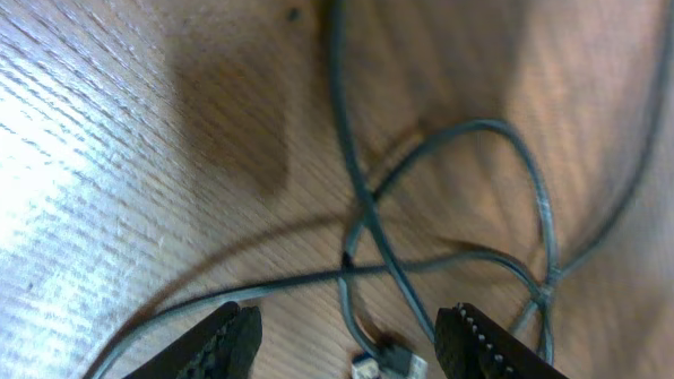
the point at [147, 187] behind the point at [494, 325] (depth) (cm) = 3.4
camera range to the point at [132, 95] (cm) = 9.8
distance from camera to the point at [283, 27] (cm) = 10.5
